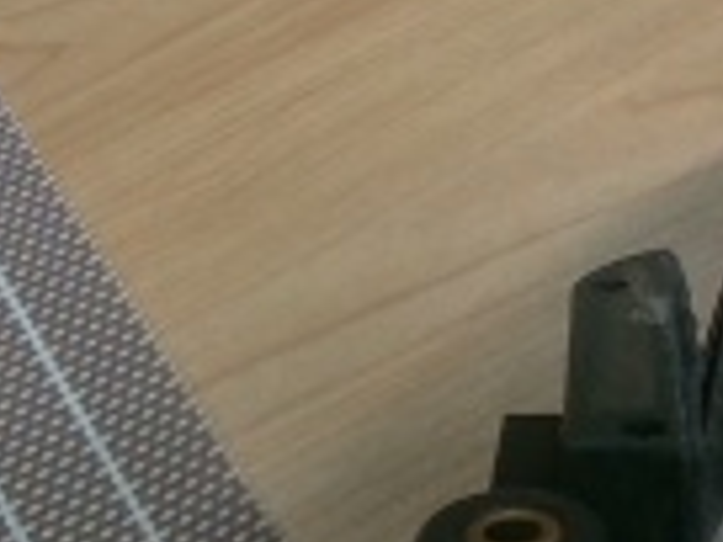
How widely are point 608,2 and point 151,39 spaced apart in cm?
7.3

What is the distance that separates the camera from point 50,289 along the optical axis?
0.550ft

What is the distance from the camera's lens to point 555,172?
0.566ft

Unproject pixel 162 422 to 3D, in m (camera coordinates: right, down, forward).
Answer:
(-0.024, 0.020, 0.156)

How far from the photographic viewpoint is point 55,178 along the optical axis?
177 mm

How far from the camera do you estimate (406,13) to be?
0.626 feet

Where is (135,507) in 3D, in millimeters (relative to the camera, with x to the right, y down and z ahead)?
(-27, 29, 150)

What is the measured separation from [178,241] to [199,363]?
20 millimetres

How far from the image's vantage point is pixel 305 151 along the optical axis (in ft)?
0.58

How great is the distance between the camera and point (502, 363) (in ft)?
0.51

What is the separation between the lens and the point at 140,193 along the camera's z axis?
0.17 meters

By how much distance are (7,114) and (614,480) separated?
132 mm

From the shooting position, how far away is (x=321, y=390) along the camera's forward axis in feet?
0.52

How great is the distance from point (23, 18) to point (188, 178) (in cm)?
4.1

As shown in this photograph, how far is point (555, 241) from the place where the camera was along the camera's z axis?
6.55 inches

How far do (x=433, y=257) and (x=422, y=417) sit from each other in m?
0.03

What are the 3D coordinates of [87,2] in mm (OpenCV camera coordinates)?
(-41, -42, 195)
